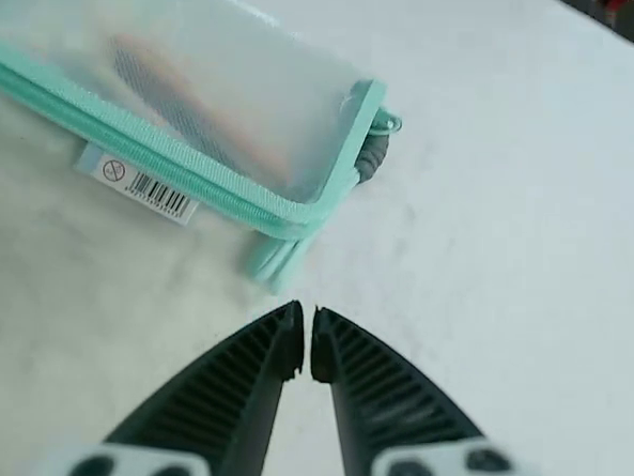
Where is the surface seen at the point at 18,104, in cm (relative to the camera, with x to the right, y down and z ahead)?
(-15.1, -6.8, 25.0)

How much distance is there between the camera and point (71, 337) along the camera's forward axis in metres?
0.229

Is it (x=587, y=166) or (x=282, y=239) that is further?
(x=587, y=166)

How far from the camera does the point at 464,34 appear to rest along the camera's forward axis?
352 millimetres

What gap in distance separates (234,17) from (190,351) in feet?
0.660

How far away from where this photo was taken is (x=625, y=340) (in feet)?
1.044

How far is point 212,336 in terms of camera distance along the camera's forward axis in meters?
0.247

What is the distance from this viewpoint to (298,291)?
0.872ft

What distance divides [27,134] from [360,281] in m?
0.190

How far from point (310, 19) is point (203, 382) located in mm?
278

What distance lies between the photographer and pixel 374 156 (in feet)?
0.942

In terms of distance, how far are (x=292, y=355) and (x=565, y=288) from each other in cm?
25.3

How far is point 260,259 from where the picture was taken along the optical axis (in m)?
0.263

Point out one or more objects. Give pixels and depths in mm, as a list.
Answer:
- pouch (210, 100): 280 mm

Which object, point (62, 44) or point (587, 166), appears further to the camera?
point (587, 166)

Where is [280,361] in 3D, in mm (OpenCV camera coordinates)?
(-9, 31, 120)

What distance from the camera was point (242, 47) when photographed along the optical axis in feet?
0.970

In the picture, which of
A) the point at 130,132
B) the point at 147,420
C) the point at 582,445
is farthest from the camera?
the point at 582,445
